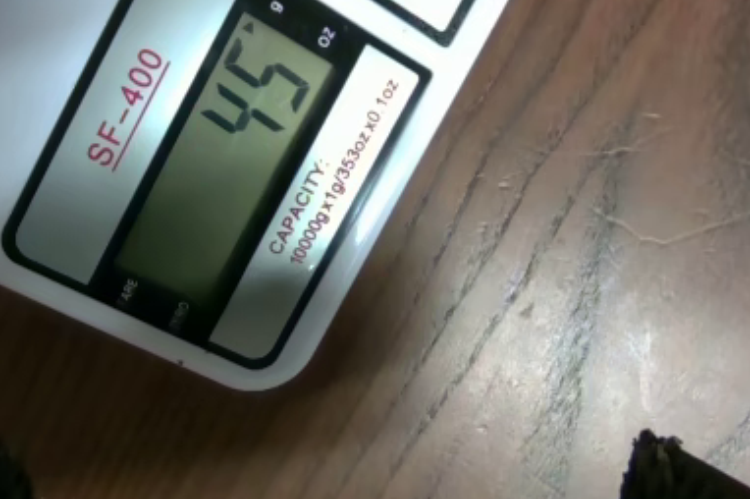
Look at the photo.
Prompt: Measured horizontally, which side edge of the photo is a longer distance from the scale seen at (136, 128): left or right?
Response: Right

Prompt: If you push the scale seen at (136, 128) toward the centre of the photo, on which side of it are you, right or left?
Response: Left

